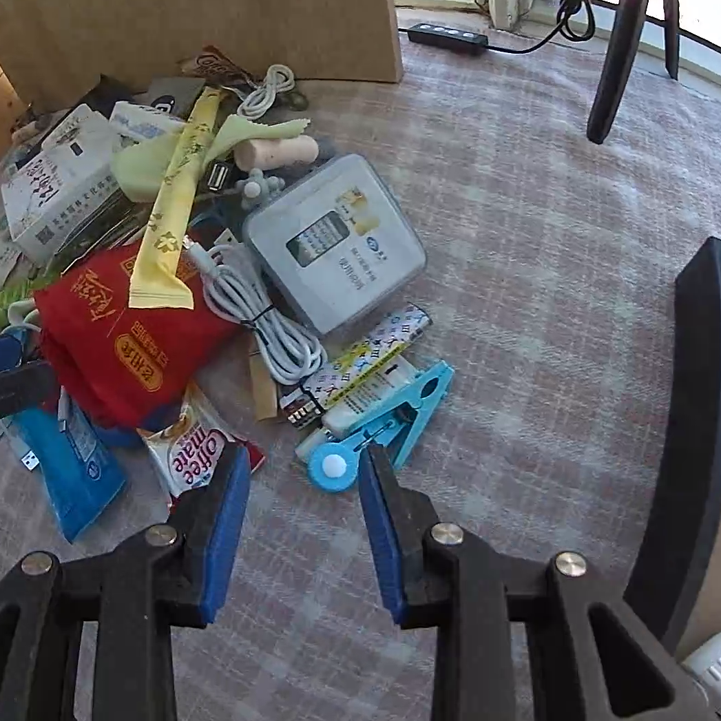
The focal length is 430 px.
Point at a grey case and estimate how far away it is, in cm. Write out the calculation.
Position in the image: (335, 243)
Opposite edges: (276, 285), (396, 201)
Size in the image = √((396 - 276)² + (285 - 201)²) = 146 px
True size ≈ 6.8 cm
Depth = focal length · true size / size in the image = 430 · 6.8 / 146 = 20.0 cm
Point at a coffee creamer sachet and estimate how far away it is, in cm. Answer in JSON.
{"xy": [191, 457], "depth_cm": 21.1}
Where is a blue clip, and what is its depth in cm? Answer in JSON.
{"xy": [391, 416], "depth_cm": 18.1}
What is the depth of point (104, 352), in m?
0.20
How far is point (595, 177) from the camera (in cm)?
19.5
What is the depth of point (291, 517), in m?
0.19
